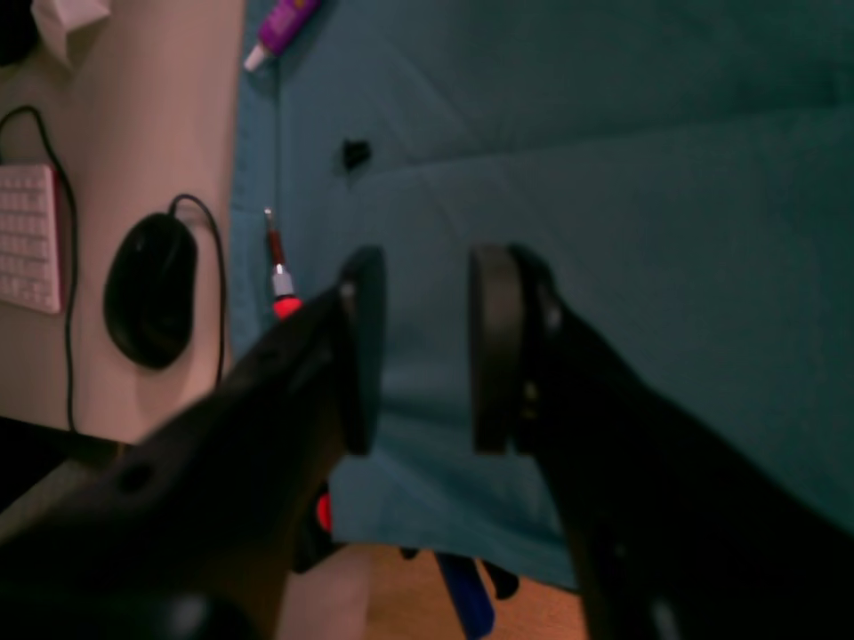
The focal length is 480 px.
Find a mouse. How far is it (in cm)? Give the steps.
Position in the image: (149, 288)
Edge pixels: (145, 366), (154, 214)
Apparent size = sqrt((154 - 145)^2 + (366 - 214)^2) = 152 px
Physical size: about 10.3 cm
Depth = focal length * physical size / apparent size = 480 * 10.3 / 152 = 32.5 cm
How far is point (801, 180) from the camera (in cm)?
16.9
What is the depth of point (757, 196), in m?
0.175
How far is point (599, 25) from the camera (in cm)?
20.4
